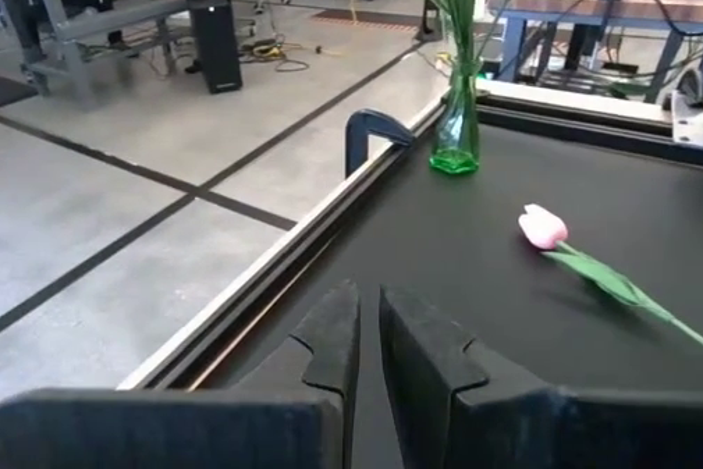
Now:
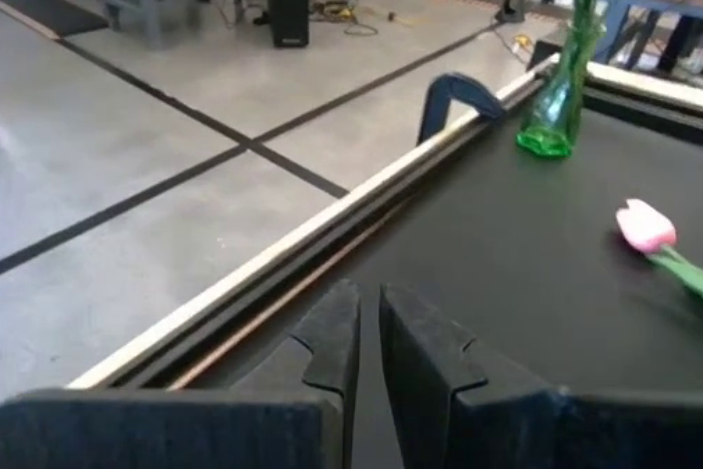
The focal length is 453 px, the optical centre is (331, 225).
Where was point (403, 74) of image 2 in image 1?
[338, 102]
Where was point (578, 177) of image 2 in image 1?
[485, 189]
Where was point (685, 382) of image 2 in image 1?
[585, 358]
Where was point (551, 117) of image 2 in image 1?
[455, 139]
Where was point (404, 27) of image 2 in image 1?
[332, 57]
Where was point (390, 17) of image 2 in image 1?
[318, 50]
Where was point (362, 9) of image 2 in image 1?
[290, 45]
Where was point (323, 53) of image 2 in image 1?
[258, 93]
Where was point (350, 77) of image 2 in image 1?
[287, 112]
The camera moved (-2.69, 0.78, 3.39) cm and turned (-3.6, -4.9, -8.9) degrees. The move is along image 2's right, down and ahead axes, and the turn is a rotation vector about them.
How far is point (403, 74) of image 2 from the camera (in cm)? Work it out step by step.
Match in image 1: (338, 102)
Lens distortion: small
Without the rotation = (338, 102) rotated by (3.6, 4.9, 8.9) degrees = (399, 76)
Disparity in x = 399 - 403 = -4 px, too small to triangulate
Estimated depth ~ 288.8 cm
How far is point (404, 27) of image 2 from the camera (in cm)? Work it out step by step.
Match in image 1: (332, 57)
Lens distortion: small
Without the rotation = (332, 57) rotated by (3.6, 4.9, 8.9) degrees = (400, 28)
Disparity in x = 400 - 404 = -4 px, too small to triangulate
Estimated depth ~ 363.1 cm
